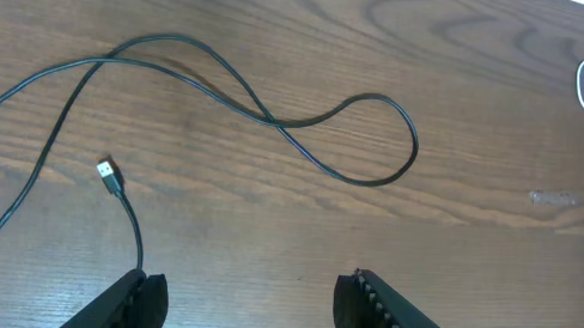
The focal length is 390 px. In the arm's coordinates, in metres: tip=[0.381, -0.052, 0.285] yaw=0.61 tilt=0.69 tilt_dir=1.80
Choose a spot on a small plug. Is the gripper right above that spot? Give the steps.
Small plug: pixel (109, 170)
Where the gripper would land: (158, 240)
Gap right in the image: about -0.048 m
Gap up in the image: about 0.064 m
Image right, in the arm's axes = (cos(yaw), sin(yaw)) = (cos(0.61), sin(0.61)) = (0.820, 0.573)
Image up, in the arm's axes = (-sin(yaw), cos(yaw)) = (-0.573, 0.820)
Move = gap right * image right + gap up * image up = -0.048 * (0.820, 0.573) + 0.064 * (-0.573, 0.820) = (-0.076, 0.025) m
Goal = tip + move = (0.381, -0.052) + (-0.076, 0.025) = (0.305, -0.027) m
Distance to move = sqrt((-0.076)^2 + 0.025^2) = 0.080 m
Lined up (within 0.02 m)? 0.080 >= 0.02, so no
